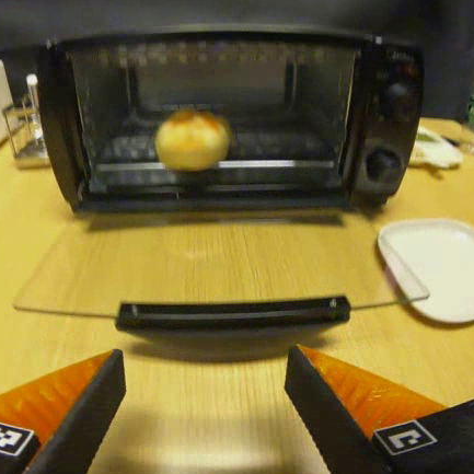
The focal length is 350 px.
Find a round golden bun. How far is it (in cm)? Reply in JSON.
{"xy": [193, 136], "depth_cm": 27.8}
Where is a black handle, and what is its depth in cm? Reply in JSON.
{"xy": [289, 311], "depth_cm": 16.9}
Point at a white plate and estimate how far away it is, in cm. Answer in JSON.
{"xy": [450, 256], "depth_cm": 25.7}
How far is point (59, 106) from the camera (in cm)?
25.4
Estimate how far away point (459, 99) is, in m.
0.662
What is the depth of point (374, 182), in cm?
28.7
